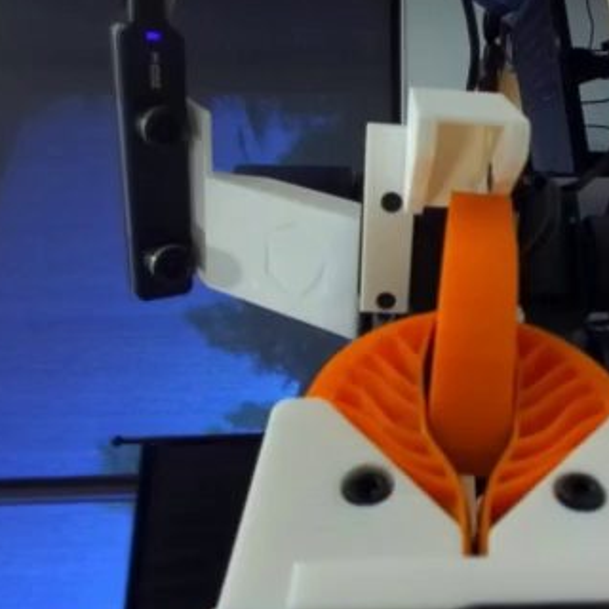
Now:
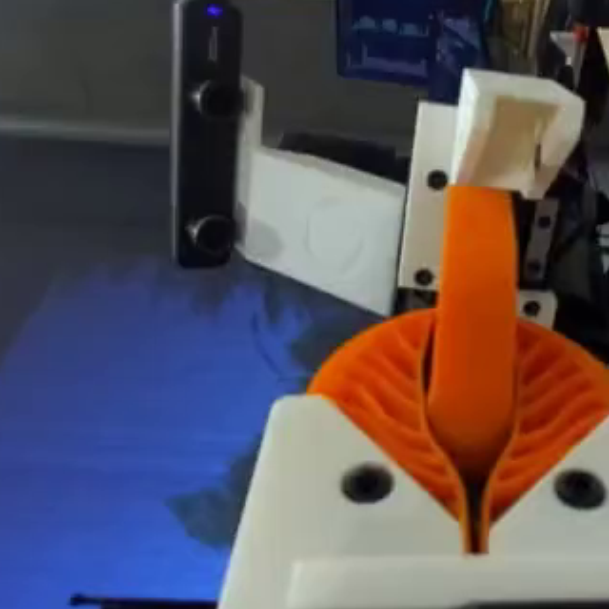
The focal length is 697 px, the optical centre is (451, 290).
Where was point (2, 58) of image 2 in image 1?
out of view
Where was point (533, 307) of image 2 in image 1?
hidden
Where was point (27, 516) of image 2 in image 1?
[57, 371]
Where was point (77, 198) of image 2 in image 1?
[34, 43]
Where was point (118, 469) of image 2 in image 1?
[134, 321]
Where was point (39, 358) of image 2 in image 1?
[33, 219]
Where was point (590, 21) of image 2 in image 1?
out of view
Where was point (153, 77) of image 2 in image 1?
out of view
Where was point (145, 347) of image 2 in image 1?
hidden
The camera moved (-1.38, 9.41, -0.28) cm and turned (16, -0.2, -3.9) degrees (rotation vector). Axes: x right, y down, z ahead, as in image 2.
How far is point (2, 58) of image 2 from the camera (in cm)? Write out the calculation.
In image 1: out of view, so can't triangulate
Estimated depth ≈ 304.7 cm
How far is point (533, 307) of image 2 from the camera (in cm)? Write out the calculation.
In image 1: hidden, so can't triangulate
Estimated depth ≈ 30.5 cm
